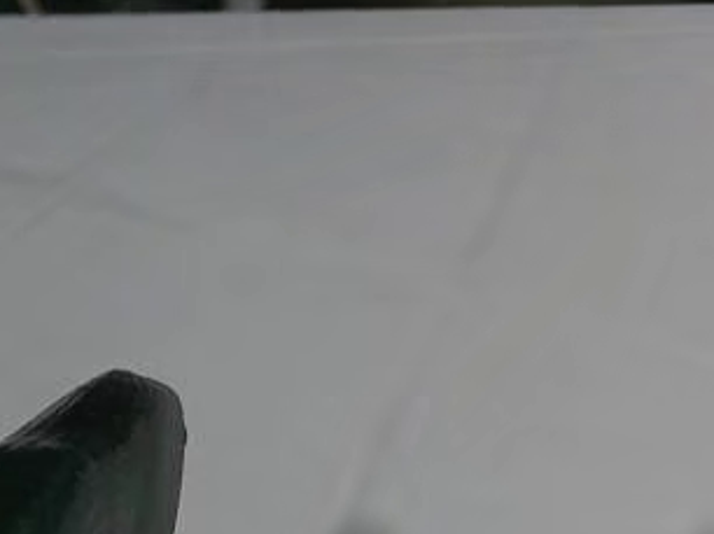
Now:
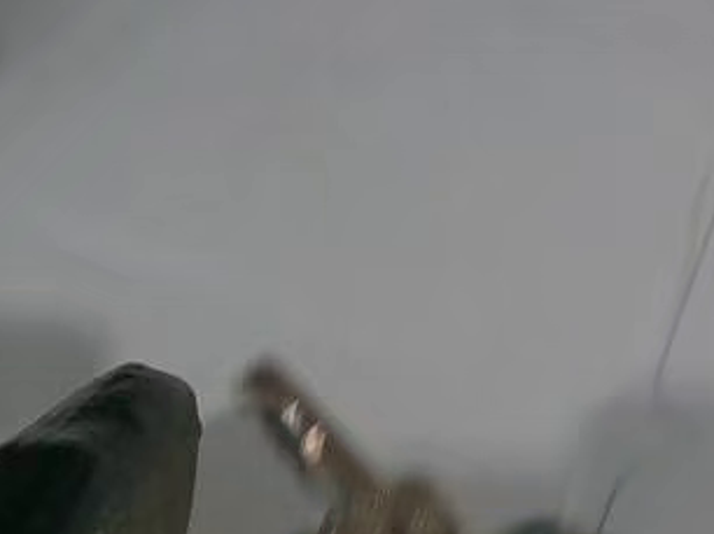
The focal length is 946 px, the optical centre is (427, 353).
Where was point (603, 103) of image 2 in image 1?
[308, 326]
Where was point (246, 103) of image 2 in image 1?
[21, 352]
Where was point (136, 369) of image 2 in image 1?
on the gripper
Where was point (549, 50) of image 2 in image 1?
[269, 286]
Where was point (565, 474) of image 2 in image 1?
out of view
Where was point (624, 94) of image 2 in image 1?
[326, 317]
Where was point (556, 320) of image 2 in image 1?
[253, 500]
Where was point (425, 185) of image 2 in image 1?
hidden
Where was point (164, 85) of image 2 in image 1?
out of view
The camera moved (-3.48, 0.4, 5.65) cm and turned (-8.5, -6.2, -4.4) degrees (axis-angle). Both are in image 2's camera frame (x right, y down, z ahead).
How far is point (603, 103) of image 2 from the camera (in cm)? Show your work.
Same point in image 1: (308, 326)
Lens distortion: small
Without the rotation = (308, 326) rotated by (8.5, 6.2, 4.4) degrees = (418, 179)
Parallax in x = 418 − 603 = -185 px
Pixels from centre = 418 − 427 = -9 px
Depth = (focal length × move right − pixels from centre × move ahead) ÷ parallax = (946 × (-3.48) − (-9) × 5.65) ÷ (-185) = (-3292.08 − (-50.85)) ÷ (-185) = -3241.23 ÷ (-185) = 17.5 cm
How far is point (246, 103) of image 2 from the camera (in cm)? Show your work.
Same point in image 1: (21, 352)
Lens distortion: small
Without the rotation = (21, 352) rotated by (8.5, 6.2, 4.4) degrees = (139, 187)
Parallax in x = 139 − 246 = -107 px
Pixels from centre = 139 − 427 = -288 px
Depth = (focal length × move right − pixels from centre × move ahead) ÷ parallax = (946 × (-3.48) − (-288) × 5.65) ÷ (-107) = (-3292.08 − (-1627.2)) ÷ (-107) = -1664.88 ÷ (-107) = 15.6 cm
